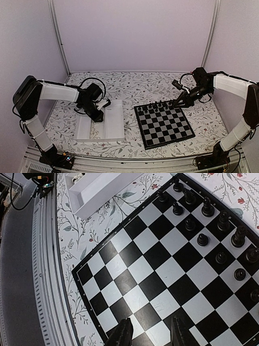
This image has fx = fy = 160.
If the end effector travels 6 cm straight along where it's pointed, does it stop short of the board near 152,272? True or false? True.
The board near 152,272 sideways from the fingers: how far? The TCP must translate sideways to align with the board near 152,272, by 0.5 cm to the right.
